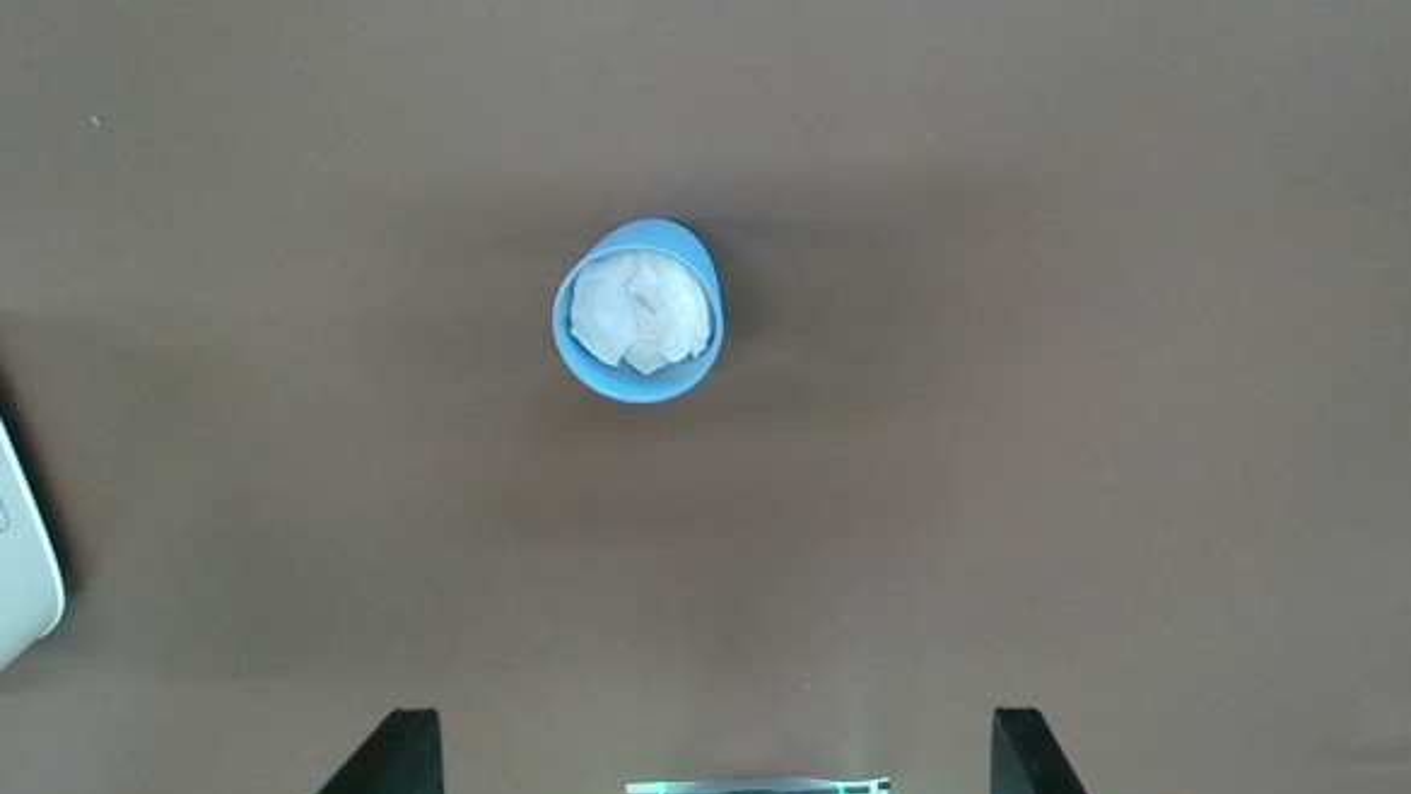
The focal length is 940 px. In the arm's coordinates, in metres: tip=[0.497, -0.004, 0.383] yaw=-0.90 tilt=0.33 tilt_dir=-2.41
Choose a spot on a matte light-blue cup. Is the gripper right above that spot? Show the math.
Matte light-blue cup: pixel (618, 382)
Going straight down, the gripper lands at: (741, 200)
Gap right in the image ≈ -0.061 m
Gap up in the image ≈ -0.066 m
Image right, in the arm's axes = (cos(yaw), sin(yaw)) = (cos(-0.90), sin(-0.90)) = (0.622, -0.783)
Image up, in the arm's axes = (-sin(yaw), cos(yaw)) = (0.783, 0.622)
Move = gap right * image right + gap up * image up = -0.061 * (0.622, -0.783) + (-0.066) * (0.783, 0.622) = (-0.090, 0.007) m
Target = tip + move = (0.497, -0.004) + (-0.090, 0.007) = (0.407, 0.003) m
Distance to move = sqrt((-0.090)^2 + 0.007^2) = 0.090 m
Lined up (within 0.02 m)? 0.090 >= 0.02, so no
